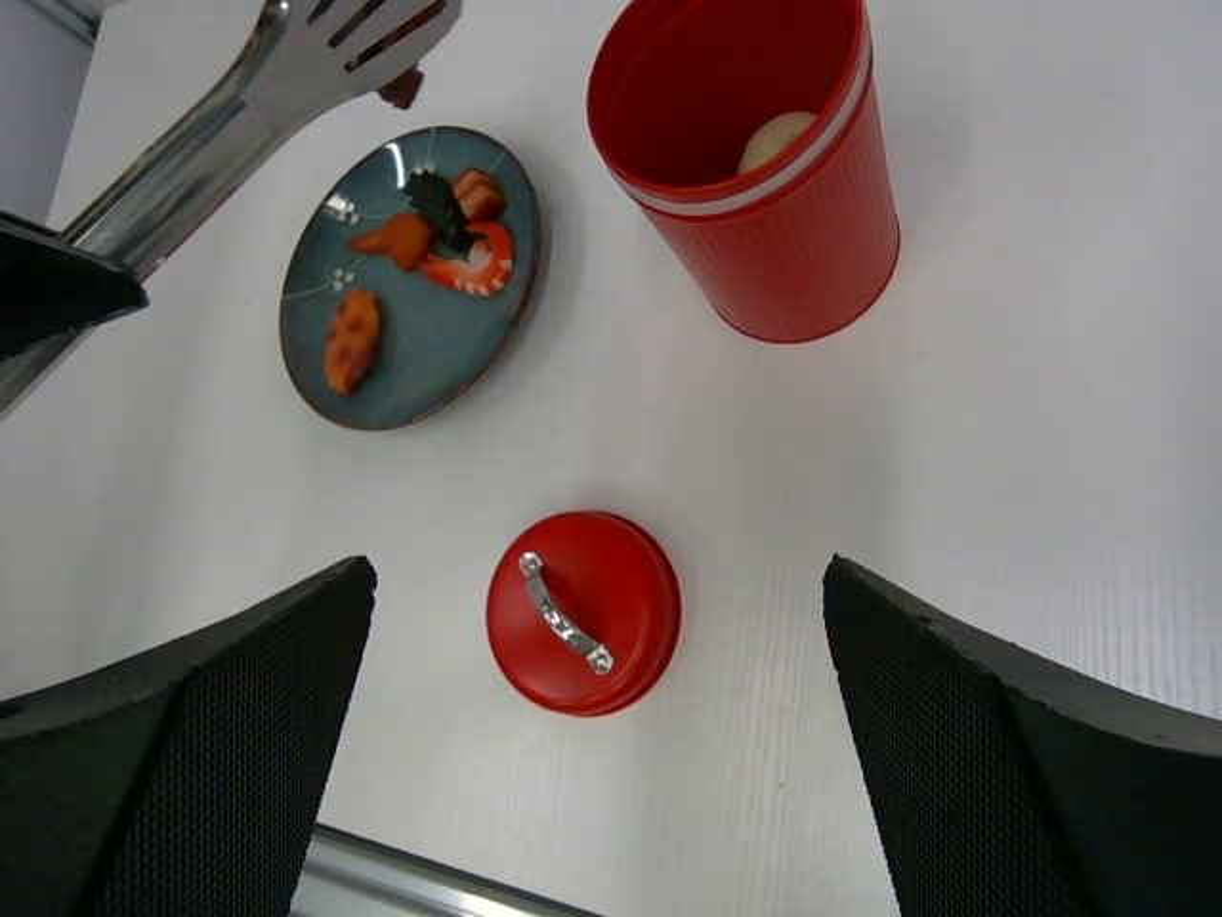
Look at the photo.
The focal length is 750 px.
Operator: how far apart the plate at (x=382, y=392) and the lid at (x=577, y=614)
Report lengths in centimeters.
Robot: 20.7 cm
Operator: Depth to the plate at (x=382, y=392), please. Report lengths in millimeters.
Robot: 486 mm
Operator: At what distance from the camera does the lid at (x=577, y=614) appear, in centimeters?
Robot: 38.6 cm
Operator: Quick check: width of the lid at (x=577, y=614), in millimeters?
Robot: 107 mm
